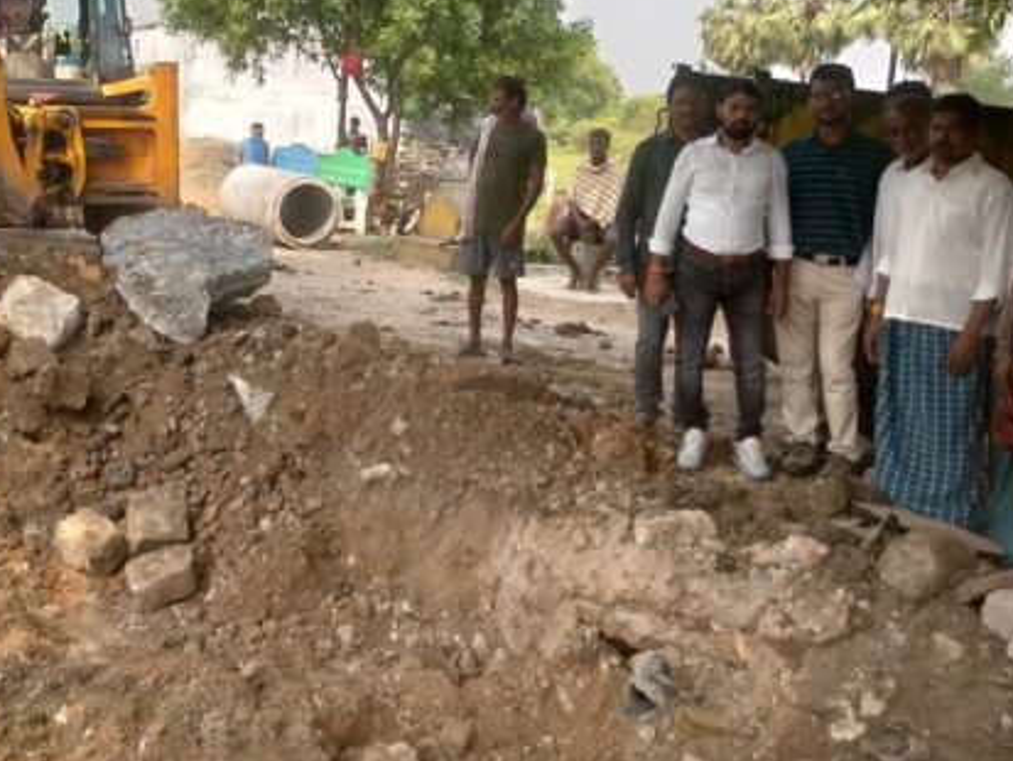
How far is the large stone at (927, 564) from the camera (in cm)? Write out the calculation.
Opposite edges: (882, 584), (967, 539)
Real size ≈ 31.7 cm
Size in pixels = √((967 - 882)² + (584 - 539)²) = 96 px
Focal length ≈ 1100 px
Distance = focal length × real size / size in pixels = 1100 × 31.7 / 96 = 363.2 cm
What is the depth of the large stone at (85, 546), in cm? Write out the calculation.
Opposite edges: (52, 541), (126, 541)
Real size ≈ 30.1 cm
Size in pixels = 126 - 52 = 74 px
Distance = focal length × real size / size in pixels = 1100 × 30.1 / 74 = 447.4 cm
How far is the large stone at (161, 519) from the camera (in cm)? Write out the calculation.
Opposite edges: (156, 485), (156, 548)
Real size ≈ 26.1 cm
Size in pixels = 548 - 485 = 63 px
Distance = focal length × real size / size in pixels = 1100 × 26.1 / 63 = 455.7 cm
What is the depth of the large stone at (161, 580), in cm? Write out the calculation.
Opposite edges: (126, 588), (198, 567)
Real size ≈ 29.4 cm
Size in pixels = √((198 - 126)² + (588 - 567)²) = 75 px
Distance = focal length × real size / size in pixels = 1100 × 29.4 / 75 = 431.2 cm
